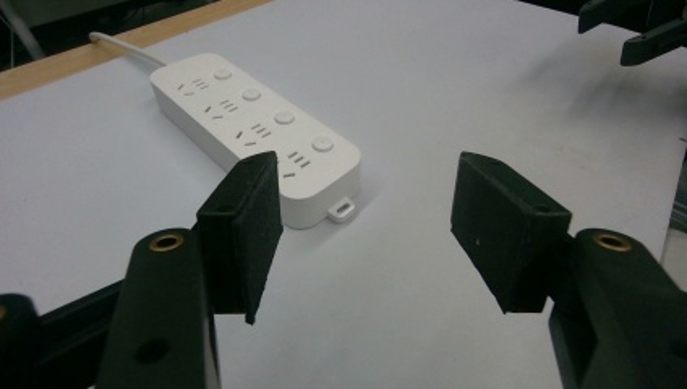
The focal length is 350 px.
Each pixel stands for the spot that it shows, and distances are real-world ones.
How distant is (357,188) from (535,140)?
0.177 metres

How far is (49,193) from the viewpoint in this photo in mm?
252

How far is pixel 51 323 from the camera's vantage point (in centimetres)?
6.5

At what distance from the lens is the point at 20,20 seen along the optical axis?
1180 millimetres

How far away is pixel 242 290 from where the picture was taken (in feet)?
0.268

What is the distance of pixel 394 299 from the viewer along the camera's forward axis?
0.685 ft

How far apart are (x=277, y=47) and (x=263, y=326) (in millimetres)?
319

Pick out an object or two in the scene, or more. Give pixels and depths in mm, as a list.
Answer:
- strip [260, 133]: 255 mm

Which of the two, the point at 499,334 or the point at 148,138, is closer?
the point at 499,334

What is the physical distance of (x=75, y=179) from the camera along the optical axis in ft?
0.856

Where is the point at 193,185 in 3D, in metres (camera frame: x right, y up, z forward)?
(-0.112, 0.007, 0.261)

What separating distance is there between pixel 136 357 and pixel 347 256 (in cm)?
18.1

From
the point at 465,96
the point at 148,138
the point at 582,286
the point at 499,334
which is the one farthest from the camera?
the point at 465,96

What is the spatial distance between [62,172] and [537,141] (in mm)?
390

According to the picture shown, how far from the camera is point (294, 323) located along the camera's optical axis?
0.647 ft

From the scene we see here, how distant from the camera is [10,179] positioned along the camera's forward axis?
25.9 cm

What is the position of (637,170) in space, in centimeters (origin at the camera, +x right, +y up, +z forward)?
(24.5, 2.0, 29.1)

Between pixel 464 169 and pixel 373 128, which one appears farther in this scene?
pixel 373 128
